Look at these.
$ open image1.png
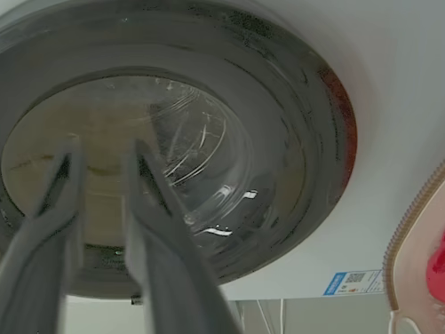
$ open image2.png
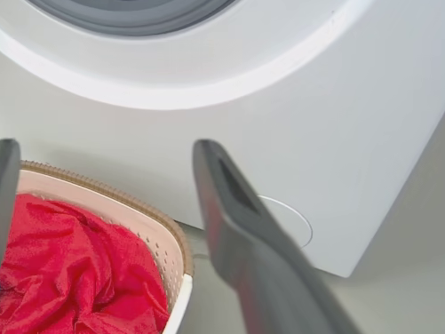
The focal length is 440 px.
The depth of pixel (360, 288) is 0.634 m.
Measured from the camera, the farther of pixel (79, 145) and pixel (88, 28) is pixel (79, 145).
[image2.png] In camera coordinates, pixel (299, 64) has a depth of 0.392 m.
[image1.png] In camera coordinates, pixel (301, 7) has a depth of 0.439 m.
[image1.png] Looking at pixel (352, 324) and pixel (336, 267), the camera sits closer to pixel (336, 267).
